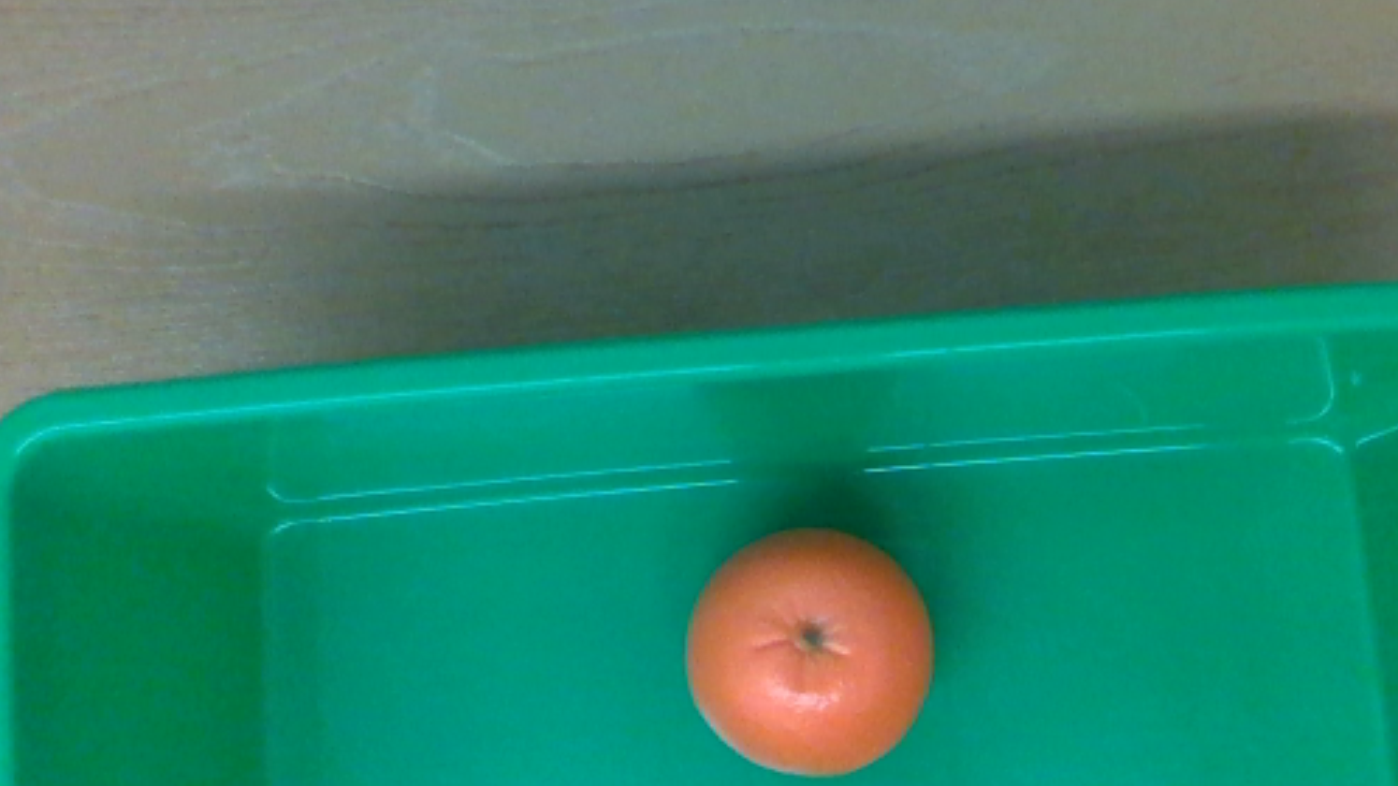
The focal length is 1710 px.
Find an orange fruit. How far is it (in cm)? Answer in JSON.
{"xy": [809, 630], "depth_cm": 47.0}
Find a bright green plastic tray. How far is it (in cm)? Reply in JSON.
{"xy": [1284, 574], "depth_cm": 53.9}
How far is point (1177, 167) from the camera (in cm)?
55.8
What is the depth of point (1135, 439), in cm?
54.4
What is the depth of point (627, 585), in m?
0.541
